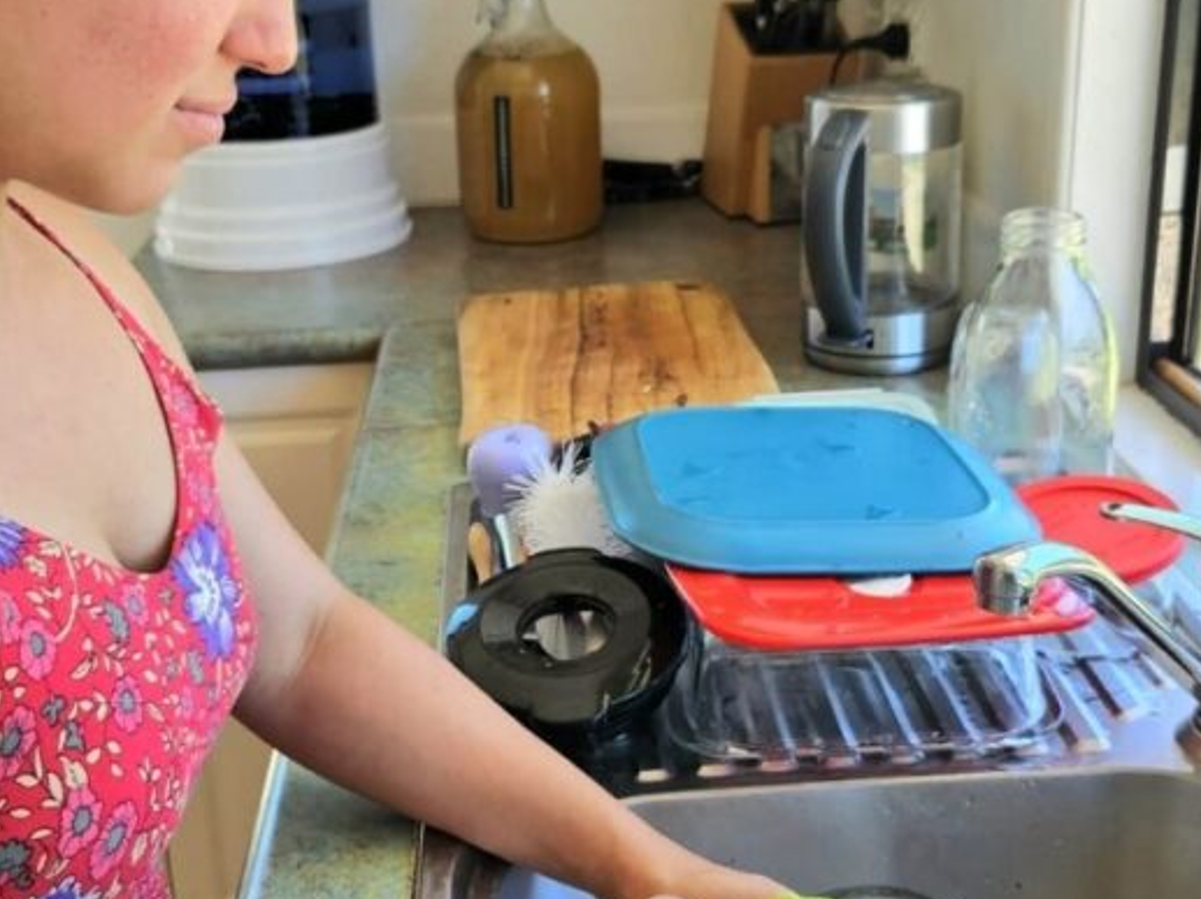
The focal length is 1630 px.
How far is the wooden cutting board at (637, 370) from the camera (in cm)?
151.1
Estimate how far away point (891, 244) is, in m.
1.48
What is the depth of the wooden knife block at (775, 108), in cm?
198.7
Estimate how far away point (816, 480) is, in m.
0.98
